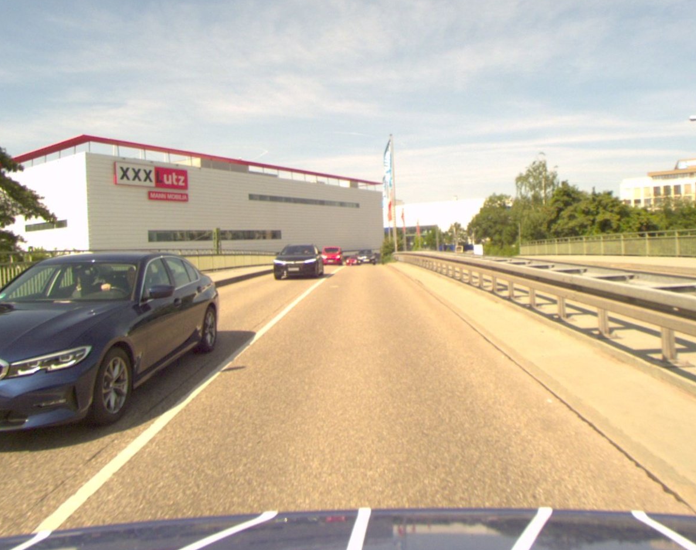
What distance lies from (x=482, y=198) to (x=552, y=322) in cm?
5473

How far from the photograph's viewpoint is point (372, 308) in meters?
12.9

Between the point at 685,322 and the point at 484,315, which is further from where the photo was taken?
the point at 484,315

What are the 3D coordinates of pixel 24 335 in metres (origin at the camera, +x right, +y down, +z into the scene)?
(-2.75, 0.50, 4.70)

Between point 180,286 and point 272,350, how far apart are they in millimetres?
1743

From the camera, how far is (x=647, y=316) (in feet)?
13.9

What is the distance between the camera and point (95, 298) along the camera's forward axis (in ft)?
21.7

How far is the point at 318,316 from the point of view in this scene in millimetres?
11488

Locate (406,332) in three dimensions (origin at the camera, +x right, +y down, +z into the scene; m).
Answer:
(1.02, 0.97, 9.09)

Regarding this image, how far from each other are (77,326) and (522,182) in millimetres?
43501

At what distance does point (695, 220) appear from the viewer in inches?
1474

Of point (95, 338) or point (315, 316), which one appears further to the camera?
point (315, 316)

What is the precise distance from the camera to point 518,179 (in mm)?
44109

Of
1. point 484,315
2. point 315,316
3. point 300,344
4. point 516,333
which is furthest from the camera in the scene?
point 315,316

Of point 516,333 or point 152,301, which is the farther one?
point 516,333

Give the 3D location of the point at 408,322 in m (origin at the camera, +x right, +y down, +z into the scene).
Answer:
(1.17, 0.88, 10.04)

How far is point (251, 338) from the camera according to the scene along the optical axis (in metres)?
9.23

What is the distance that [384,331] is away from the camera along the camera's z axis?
932cm

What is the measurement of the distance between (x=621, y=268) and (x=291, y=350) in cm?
1792

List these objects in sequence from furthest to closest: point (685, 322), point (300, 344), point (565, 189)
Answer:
point (565, 189) → point (300, 344) → point (685, 322)

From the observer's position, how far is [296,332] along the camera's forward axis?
962 centimetres

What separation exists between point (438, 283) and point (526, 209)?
94.7ft

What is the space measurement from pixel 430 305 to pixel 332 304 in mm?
2618
